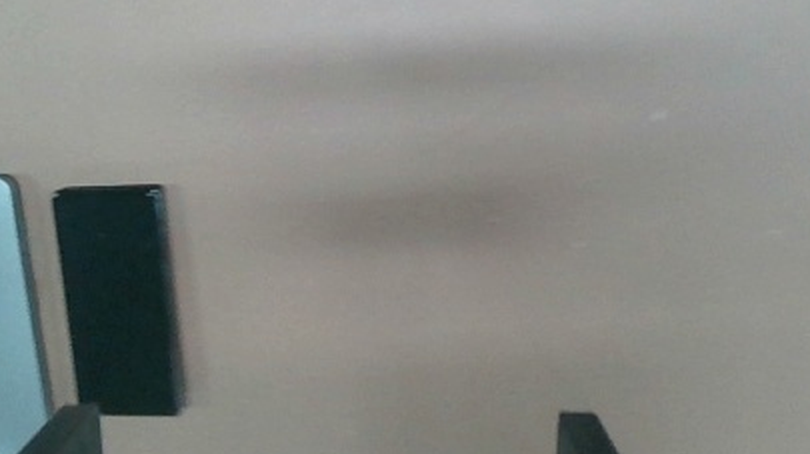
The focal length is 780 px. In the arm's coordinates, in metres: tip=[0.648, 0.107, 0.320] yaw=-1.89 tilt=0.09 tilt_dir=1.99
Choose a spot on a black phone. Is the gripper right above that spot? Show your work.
Black phone: at (111, 229)
Where the gripper would land: (402, 150)
Offset right in the image ≈ -0.188 m
Offset up in the image ≈ -0.049 m
Image right, in the arm's axes = (cos(yaw), sin(yaw)) = (cos(-1.89), sin(-1.89)) = (-0.314, -0.949)
Image up, in the arm's axes = (-sin(yaw), cos(yaw)) = (0.949, -0.314)
Move = offset right * image right + offset up * image up = -0.188 * (-0.314, -0.949) + (-0.049) * (0.949, -0.314) = (0.013, 0.194) m
Target = tip + move = (0.648, 0.107) + (0.013, 0.194) = (0.661, 0.301) m
Length of the move = sqrt(0.013^2 + 0.194^2) = 0.194 m
Lined up (within 0.02 m)? 0.194 >= 0.02, so no
